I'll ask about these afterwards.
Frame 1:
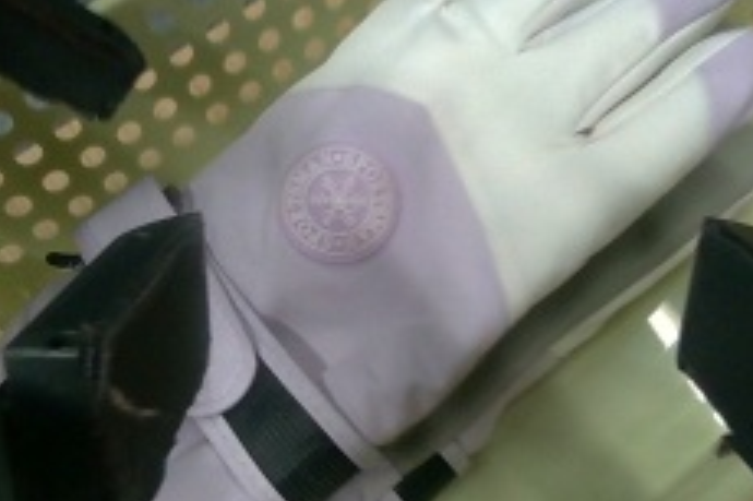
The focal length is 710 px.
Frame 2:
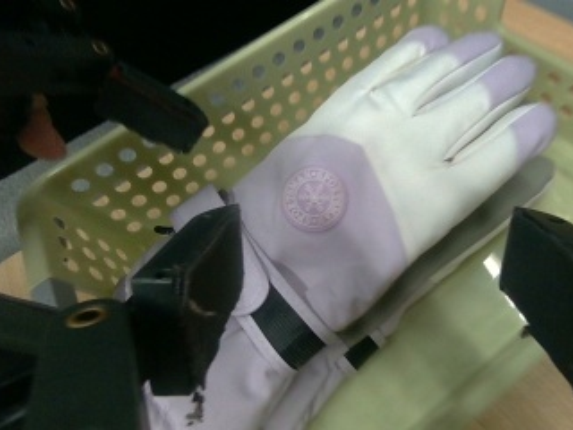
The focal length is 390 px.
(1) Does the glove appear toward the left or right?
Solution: right
